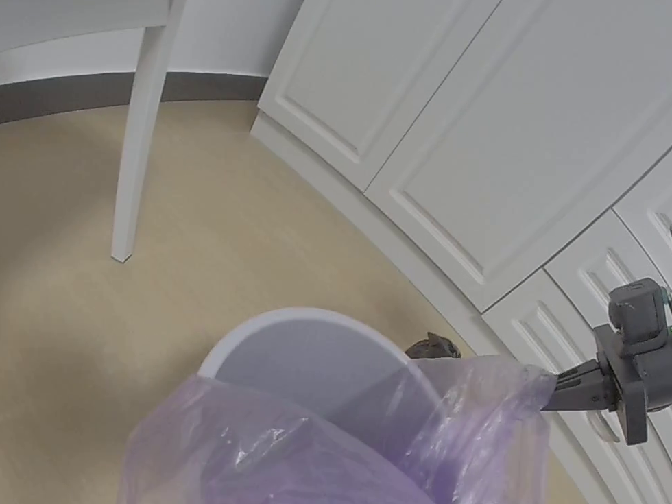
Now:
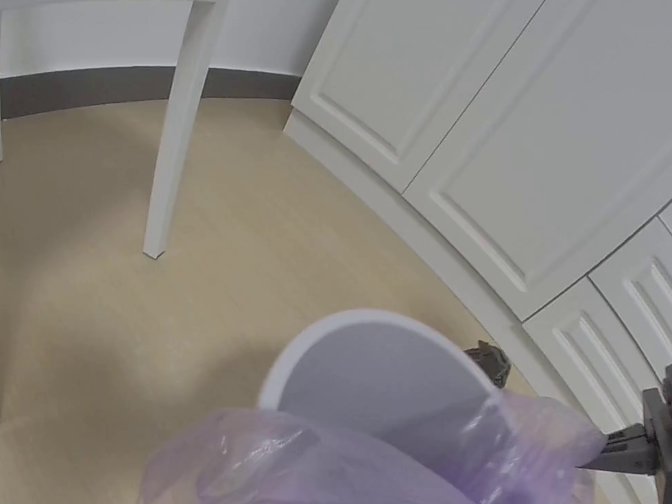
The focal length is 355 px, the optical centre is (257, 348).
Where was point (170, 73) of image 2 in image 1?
[131, 83]
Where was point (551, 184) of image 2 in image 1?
[506, 179]
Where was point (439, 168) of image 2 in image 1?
[398, 167]
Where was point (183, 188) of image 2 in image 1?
[150, 192]
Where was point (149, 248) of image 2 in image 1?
[116, 252]
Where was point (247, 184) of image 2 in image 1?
[213, 186]
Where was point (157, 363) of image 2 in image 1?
[124, 361]
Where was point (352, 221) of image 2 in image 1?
[315, 220]
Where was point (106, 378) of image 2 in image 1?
[78, 375]
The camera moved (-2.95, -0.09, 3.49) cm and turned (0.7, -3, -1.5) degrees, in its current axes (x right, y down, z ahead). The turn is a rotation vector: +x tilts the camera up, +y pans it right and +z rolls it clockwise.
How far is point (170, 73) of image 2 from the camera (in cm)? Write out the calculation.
Match in image 1: (131, 83)
Lens distortion: too large to triangulate
Depth ≈ 75.0 cm
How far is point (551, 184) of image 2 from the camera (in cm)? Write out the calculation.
Match in image 1: (506, 179)
Lens distortion: too large to triangulate
Depth ≈ 51.4 cm
